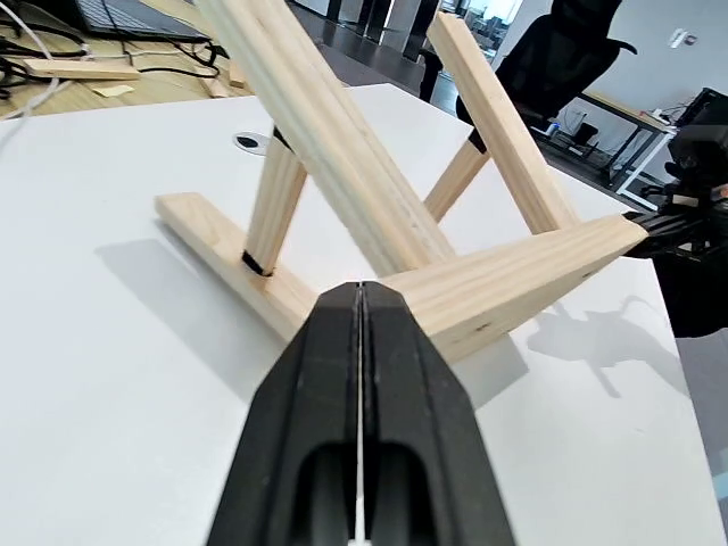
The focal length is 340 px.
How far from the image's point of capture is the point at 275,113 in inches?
5.84

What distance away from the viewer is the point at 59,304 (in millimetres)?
220

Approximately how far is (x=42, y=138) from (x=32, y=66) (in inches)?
6.64

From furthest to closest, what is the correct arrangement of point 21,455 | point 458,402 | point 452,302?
1. point 21,455
2. point 452,302
3. point 458,402

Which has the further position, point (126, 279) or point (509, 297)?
point (126, 279)

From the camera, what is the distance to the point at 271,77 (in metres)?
0.145

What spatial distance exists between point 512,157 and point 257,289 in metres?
0.209

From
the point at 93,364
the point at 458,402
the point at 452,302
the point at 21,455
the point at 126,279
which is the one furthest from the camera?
the point at 126,279

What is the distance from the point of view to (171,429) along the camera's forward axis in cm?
19.1

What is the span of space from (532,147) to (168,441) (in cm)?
31.1

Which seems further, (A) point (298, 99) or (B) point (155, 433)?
(B) point (155, 433)

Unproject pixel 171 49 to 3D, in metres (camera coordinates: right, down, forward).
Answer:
(-0.347, -0.422, 0.627)

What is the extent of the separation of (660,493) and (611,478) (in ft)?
0.145

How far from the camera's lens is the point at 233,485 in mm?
50

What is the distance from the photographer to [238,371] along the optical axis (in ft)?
0.745

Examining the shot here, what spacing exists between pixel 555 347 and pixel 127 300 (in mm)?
375

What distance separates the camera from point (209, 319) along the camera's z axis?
24.7 cm

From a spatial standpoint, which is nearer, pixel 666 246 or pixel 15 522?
pixel 15 522

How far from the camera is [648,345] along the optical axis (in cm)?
40.5

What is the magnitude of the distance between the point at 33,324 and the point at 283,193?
17.0 centimetres

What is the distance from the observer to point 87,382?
7.62 inches

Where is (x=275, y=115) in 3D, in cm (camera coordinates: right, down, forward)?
(-3.7, -7.1, 14.9)

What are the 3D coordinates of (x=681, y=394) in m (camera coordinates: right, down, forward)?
(0.334, 0.118, 0.358)
